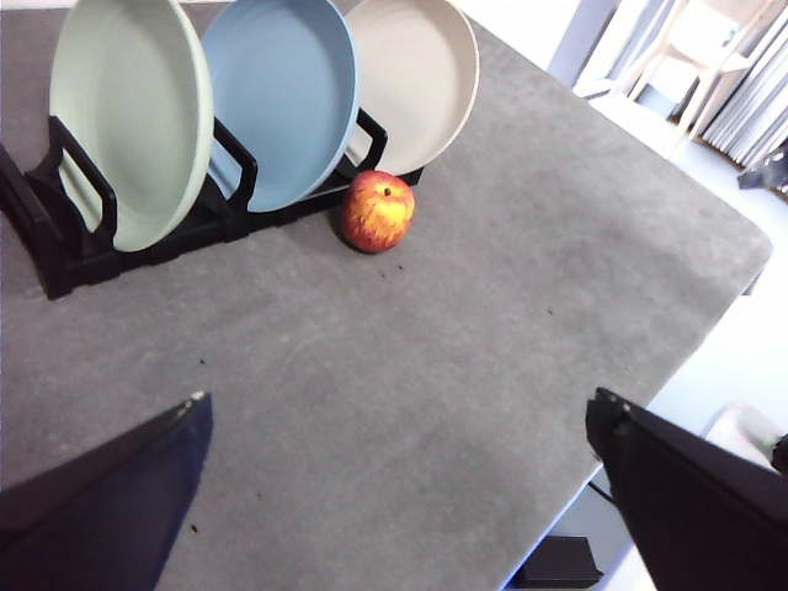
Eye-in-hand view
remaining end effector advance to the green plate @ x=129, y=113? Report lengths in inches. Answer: 14.4 inches
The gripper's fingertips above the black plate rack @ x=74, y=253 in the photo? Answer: no
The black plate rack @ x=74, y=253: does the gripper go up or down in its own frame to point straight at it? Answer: down
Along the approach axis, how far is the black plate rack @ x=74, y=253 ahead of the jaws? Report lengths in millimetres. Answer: 304 millimetres
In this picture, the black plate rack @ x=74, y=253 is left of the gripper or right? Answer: left
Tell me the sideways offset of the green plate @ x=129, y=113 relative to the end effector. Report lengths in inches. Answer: left by 8.6 inches
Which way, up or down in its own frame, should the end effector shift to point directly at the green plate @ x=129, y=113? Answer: up
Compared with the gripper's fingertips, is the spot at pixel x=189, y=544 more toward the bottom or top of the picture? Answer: bottom
